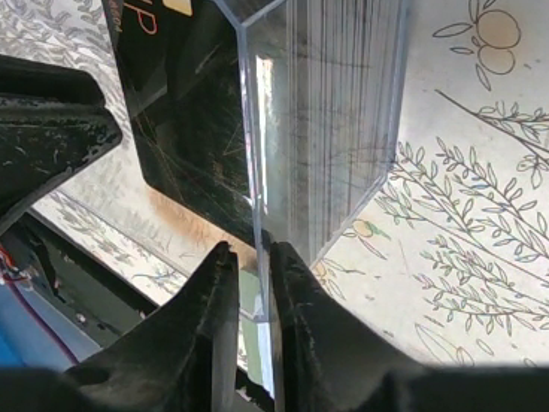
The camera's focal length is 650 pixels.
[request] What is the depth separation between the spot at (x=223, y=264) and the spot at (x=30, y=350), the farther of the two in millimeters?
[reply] 683
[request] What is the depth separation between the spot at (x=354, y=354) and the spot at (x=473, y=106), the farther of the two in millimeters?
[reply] 78
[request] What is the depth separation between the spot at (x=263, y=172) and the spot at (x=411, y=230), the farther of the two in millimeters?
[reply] 63
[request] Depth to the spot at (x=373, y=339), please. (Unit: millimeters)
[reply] 90
